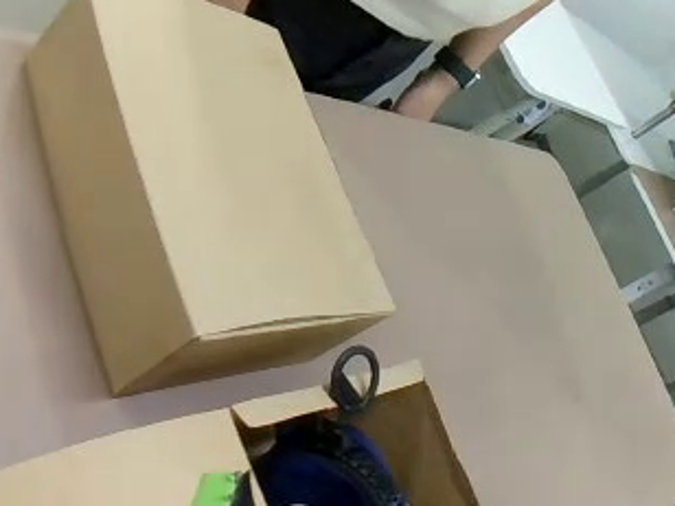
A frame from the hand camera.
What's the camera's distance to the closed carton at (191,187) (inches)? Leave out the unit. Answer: 17.6
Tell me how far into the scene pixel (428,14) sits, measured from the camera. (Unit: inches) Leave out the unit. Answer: 33.5
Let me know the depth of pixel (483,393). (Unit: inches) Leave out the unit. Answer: 29.1
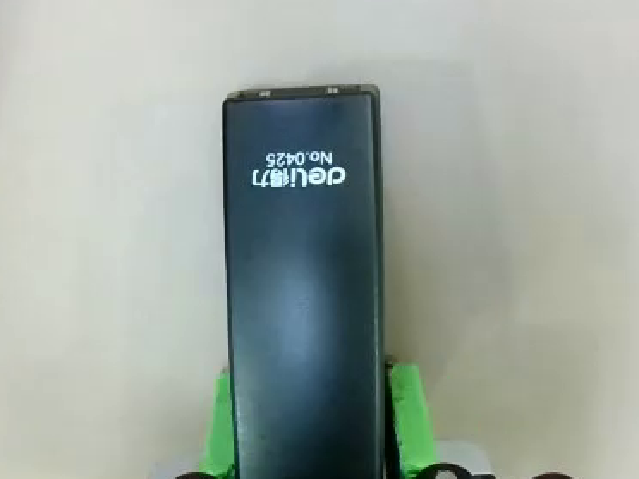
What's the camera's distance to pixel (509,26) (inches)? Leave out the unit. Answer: 5.3
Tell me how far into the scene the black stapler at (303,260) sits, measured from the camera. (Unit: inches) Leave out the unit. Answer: 4.2
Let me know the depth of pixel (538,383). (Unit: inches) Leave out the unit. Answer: 6.0
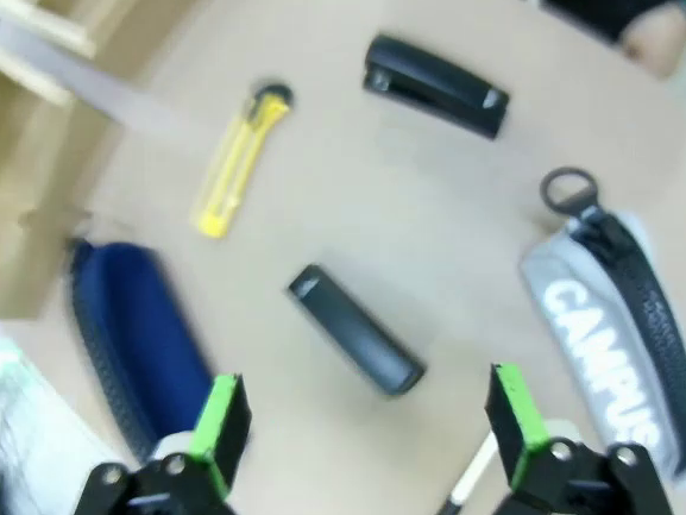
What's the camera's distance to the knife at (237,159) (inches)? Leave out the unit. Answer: 14.6
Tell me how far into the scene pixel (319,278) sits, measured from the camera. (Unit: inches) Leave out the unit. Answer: 12.2
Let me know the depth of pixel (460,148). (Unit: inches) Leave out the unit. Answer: 13.3
